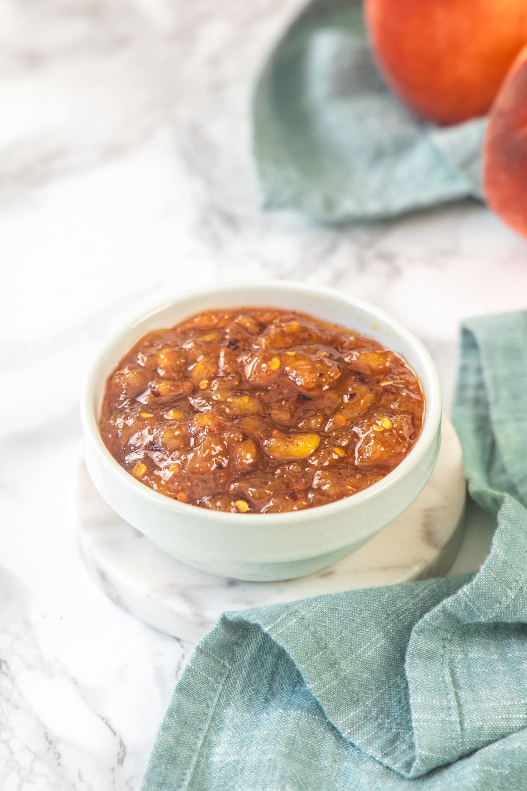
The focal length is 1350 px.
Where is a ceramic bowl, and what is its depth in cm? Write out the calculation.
Pixel: (265, 531)
Endpoints: (106, 499), (438, 401)
Span in pixels = √((438 − 106)² + (499 − 401)²) = 346 px
True span ≈ 10.3 cm
Depth = focal length × true span / span in pixels = 1350 × 10.3 / 346 = 40.2 cm
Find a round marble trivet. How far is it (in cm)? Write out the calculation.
Pixel: (215, 595)
Endpoints: (98, 579), (461, 528)
Span in pixels = √((461 − 98)² + (579 − 528)²) = 367 px
True span ≈ 11.6 cm
Depth = focal length × true span / span in pixels = 1350 × 11.6 / 367 = 42.7 cm
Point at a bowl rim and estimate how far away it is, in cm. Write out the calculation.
Pixel: (267, 517)
Endpoints: (81, 413), (441, 400)
Span in pixels = √((441 − 81)² + (413 − 400)²) = 360 px
True span ≈ 11.0 cm
Depth = focal length × true span / span in pixels = 1350 × 11.0 / 360 = 41.2 cm
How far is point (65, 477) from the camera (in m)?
0.484
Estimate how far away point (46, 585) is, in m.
0.440
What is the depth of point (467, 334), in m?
0.510
